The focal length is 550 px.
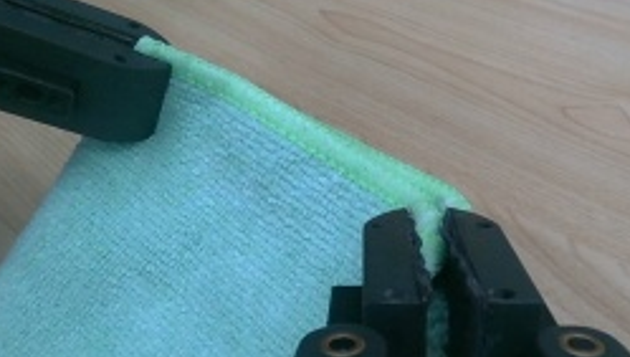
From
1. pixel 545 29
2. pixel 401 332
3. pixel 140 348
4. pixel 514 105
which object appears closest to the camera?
pixel 401 332

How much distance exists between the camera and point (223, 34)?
0.273m

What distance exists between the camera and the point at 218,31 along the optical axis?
27.5 centimetres

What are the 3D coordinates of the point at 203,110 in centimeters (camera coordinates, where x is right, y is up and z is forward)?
(-2.5, 1.5, 13.1)

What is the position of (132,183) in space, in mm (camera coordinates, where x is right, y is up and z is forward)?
(-43, -2, 137)

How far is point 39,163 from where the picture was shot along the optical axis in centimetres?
24.1

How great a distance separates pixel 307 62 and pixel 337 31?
2.3 centimetres

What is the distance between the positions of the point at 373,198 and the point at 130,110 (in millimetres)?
58

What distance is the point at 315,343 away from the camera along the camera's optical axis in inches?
2.61

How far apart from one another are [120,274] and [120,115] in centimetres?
3.5

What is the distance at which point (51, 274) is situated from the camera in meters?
0.135

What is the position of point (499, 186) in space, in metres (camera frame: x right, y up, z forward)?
(0.062, -0.002, 0.179)

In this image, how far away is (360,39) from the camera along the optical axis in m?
0.247

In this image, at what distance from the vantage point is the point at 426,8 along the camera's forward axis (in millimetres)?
252

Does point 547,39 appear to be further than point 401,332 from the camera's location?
Yes

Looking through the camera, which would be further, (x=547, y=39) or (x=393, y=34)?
(x=393, y=34)

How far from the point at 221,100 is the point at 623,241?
0.400 ft

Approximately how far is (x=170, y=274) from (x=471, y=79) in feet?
0.477

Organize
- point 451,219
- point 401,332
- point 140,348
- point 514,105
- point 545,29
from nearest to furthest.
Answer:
1. point 401,332
2. point 451,219
3. point 140,348
4. point 514,105
5. point 545,29

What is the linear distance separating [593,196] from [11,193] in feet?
0.715

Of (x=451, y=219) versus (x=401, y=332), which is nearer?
(x=401, y=332)

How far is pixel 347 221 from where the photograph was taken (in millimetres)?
101

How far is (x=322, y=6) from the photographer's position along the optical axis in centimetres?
27.0
